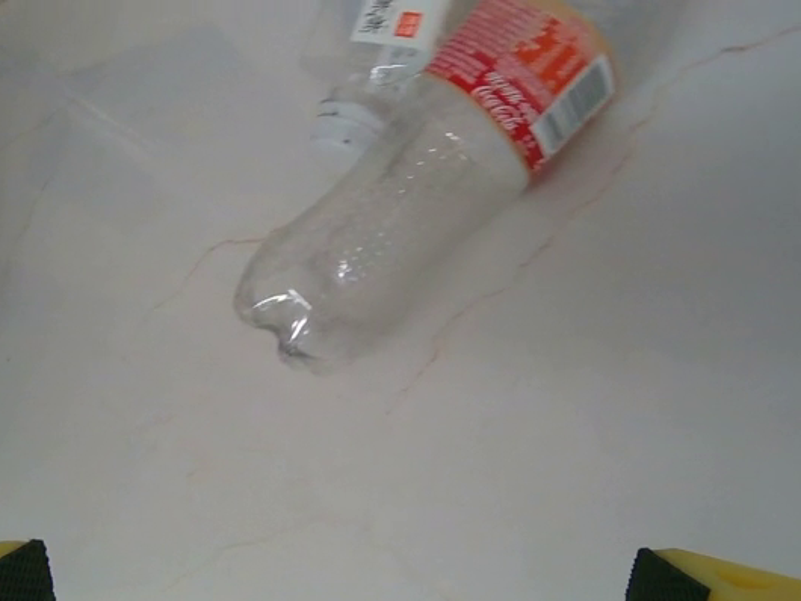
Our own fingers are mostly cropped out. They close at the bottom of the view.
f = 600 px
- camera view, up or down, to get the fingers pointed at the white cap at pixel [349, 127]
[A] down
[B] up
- B
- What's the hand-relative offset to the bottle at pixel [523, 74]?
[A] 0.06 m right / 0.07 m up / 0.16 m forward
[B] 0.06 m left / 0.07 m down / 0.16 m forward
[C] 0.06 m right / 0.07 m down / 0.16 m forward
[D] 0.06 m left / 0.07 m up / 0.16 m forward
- A
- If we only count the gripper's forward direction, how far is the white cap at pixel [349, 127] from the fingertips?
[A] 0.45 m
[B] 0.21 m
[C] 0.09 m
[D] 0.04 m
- B
